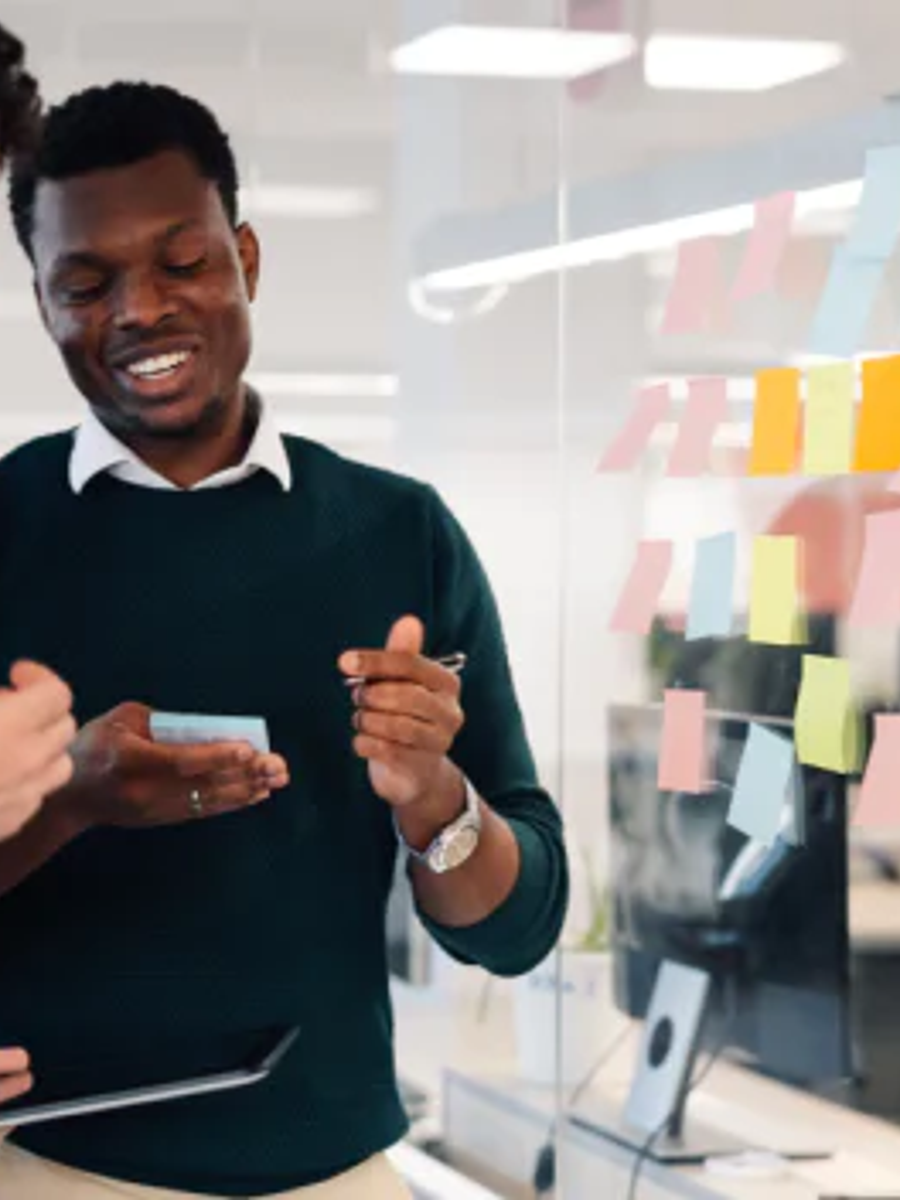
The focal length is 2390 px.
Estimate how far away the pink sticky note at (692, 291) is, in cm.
281.6
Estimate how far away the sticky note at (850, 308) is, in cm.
243.2
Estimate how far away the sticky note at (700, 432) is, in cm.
279.5
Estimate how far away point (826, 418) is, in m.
2.459
